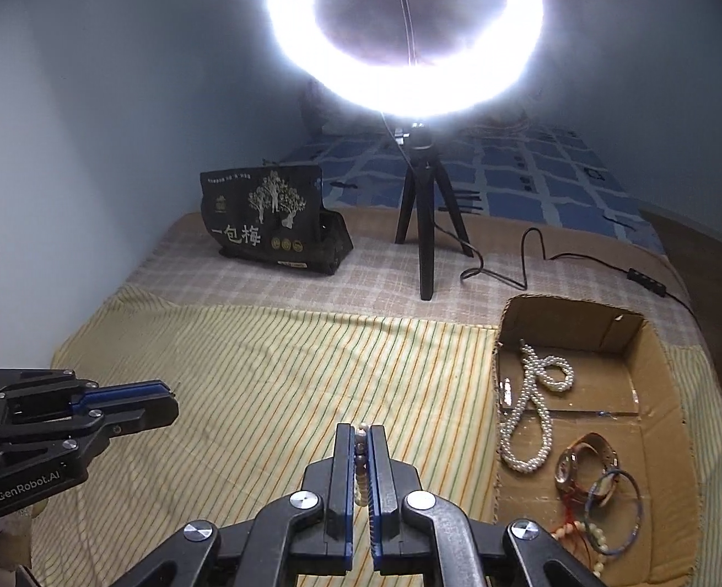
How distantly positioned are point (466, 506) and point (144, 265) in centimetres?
66.1

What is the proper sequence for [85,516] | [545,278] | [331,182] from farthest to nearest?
[331,182] > [545,278] > [85,516]

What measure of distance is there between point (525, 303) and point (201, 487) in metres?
0.35

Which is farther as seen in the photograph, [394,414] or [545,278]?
[545,278]

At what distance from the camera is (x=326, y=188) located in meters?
0.73

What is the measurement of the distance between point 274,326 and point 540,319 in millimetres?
294

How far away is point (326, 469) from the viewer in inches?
3.60

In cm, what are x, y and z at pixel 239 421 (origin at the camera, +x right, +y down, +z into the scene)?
(-12.0, 12.3, 29.9)

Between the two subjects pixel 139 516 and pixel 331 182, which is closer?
pixel 139 516

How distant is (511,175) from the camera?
72.7 centimetres

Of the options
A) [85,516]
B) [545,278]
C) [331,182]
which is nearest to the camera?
[85,516]

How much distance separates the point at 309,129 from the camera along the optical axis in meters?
1.12

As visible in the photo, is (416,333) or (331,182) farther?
(331,182)

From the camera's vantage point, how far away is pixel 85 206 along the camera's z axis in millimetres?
438

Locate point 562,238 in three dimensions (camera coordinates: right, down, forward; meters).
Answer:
(0.325, -0.100, 0.476)

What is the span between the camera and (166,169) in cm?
60.9

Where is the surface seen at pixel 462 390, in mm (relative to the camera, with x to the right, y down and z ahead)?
(95, 88, 296)

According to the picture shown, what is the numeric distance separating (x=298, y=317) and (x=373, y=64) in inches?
11.79

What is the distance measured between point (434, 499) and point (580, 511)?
216 millimetres

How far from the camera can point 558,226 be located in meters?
0.53

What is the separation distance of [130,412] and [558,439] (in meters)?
0.31

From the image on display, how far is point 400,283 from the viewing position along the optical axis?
0.43 m

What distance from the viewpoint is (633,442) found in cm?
21.5
